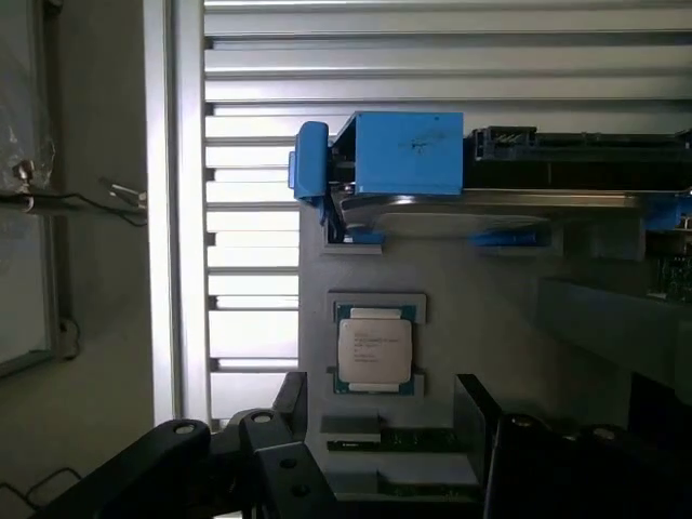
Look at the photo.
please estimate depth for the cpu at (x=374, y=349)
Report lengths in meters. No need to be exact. about 0.24 m
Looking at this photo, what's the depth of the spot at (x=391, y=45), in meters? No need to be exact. about 0.26 m
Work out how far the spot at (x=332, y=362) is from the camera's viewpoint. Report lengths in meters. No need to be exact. about 0.26 m
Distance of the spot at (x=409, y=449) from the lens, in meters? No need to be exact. about 0.24 m
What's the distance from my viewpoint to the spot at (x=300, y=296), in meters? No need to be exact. about 0.26 m
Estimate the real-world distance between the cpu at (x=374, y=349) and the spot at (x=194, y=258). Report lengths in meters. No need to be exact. about 0.13 m
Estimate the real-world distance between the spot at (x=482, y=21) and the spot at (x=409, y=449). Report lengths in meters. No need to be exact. about 0.26 m
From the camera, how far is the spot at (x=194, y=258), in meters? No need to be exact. about 0.27 m
